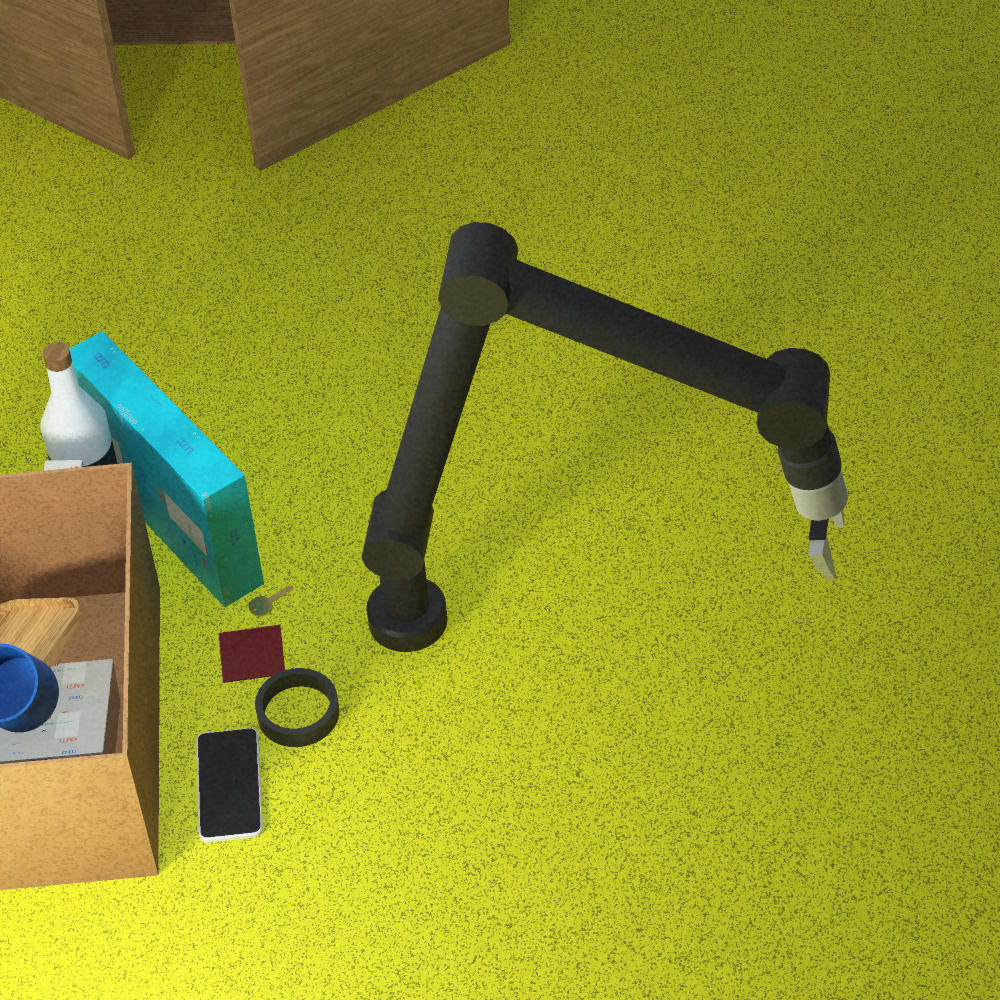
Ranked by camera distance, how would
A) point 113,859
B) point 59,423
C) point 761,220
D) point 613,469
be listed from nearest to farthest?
point 113,859
point 59,423
point 613,469
point 761,220

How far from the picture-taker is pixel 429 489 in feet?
9.149

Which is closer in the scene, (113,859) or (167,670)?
(113,859)

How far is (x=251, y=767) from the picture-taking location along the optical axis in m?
2.870

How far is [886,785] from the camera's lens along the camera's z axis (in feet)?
9.275

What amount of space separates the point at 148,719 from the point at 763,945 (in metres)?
0.704

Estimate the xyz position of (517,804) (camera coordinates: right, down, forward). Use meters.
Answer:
(0.019, 0.331, 2.832)

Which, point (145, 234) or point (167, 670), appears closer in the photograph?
point (167, 670)

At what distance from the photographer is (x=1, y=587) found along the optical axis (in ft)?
9.923

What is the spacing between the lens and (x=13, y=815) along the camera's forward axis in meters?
2.688

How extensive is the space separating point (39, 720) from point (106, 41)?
1061 millimetres

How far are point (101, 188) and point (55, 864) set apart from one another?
111.0 centimetres

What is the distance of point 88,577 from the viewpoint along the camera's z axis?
3.024 metres

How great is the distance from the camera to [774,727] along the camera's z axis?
2.884 meters

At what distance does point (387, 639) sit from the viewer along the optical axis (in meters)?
2.962

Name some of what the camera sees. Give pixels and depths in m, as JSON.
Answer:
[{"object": "phone", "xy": [229, 785], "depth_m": 2.856}, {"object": "box", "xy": [175, 472], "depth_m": 2.919}]

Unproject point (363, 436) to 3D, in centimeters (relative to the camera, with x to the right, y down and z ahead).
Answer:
(-16.8, -7.8, 319.9)

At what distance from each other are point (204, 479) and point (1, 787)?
1.451 feet
